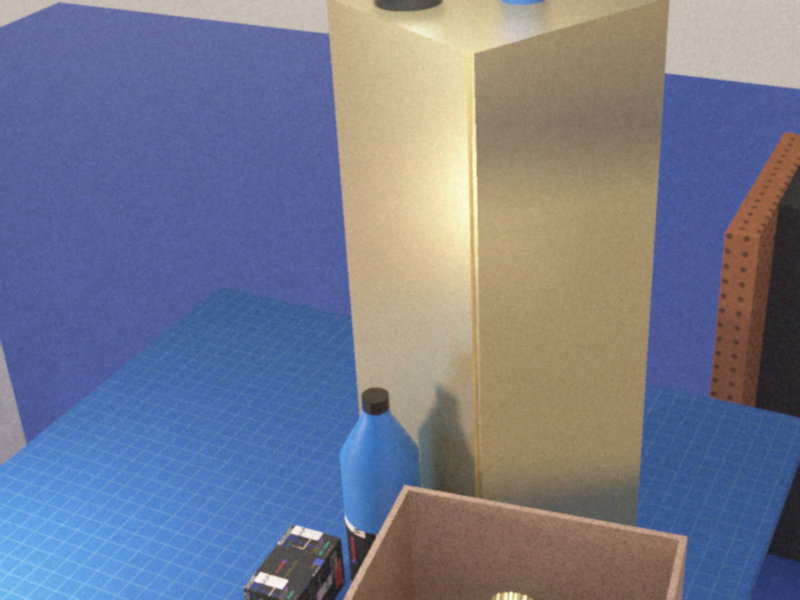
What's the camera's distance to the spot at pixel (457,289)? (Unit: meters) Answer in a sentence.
In this image, the depth of the spot at pixel (457,289) is roughly 1.22 meters.
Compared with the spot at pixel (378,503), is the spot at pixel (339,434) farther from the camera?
Yes.
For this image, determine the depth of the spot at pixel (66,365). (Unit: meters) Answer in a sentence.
Seen from the camera, the spot at pixel (66,365) lies at a depth of 3.66 meters.
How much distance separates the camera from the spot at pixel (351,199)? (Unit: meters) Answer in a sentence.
The distance from the camera to the spot at pixel (351,199) is 1.34 meters.
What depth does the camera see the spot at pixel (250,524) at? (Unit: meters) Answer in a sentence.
From the lens, the spot at pixel (250,524) is about 1.61 meters away.
